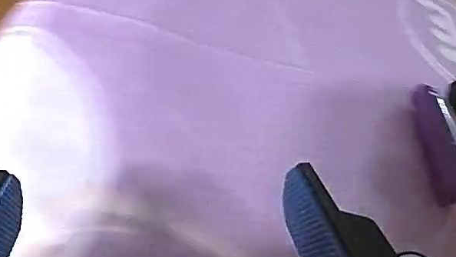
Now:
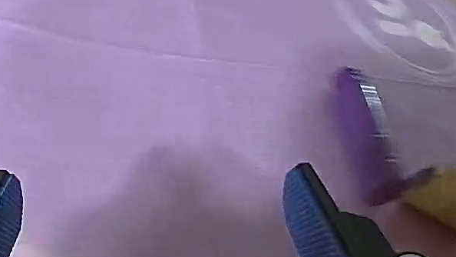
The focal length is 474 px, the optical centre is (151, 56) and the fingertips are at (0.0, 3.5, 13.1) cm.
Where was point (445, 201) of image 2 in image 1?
out of view
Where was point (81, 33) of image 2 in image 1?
[204, 38]
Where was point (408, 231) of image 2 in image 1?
out of view
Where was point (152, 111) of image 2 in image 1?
[267, 113]
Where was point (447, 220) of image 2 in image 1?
out of view
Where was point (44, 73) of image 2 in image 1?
[178, 72]
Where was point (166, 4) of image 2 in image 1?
[267, 17]
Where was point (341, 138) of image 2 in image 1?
[417, 145]
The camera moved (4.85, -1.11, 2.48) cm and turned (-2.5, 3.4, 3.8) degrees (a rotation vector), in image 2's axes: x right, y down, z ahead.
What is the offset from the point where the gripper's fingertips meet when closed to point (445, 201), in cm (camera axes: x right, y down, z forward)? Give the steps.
Same point in image 1: out of view, so can't triangulate
Depth: about 19.8 cm
Right of the camera: about 14.9 cm
Down from the camera: about 7.3 cm
Offset = (right, down, depth) - fingertips = (14.9, 7.3, 19.8) - (0.0, 3.5, 13.1) = (14.9, 3.8, 6.7) cm
Would closing now pinch that exact spot? no
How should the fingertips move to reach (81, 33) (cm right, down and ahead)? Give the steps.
Same point in image 1: (204, 38)
Lens distortion: small
Without the rotation = (204, 38) rotated by (2.5, -3.4, -3.8) degrees = (174, 15)
Shift in x = 174 - 81 = 93 px
Pixels from centre = 174 - 151 = 23 px
Depth = (focal length * move right - pixels from centre * move ahead) / shift = (474 * 4.85 - 23 * 2.48) / 93 = (2298.9 - 57.04) / 93 = 2241.86 / 93 = 24.1 cm
Right of the camera = (x - centre x) * depth / focal length = (81 - 151) * 24.1 / 474 = -3.6 cm
Down from the camera = (y - centre y) * depth / focal length = (33 - 56) * 24.1 / 474 = -1.2 cm
Offset = (right, down, depth) - fingertips = (-3.6, -1.2, 24.1) - (0.0, 3.5, 13.1) = (-3.6, -4.7, 11.0) cm
Would closing now pinch that exact spot? no
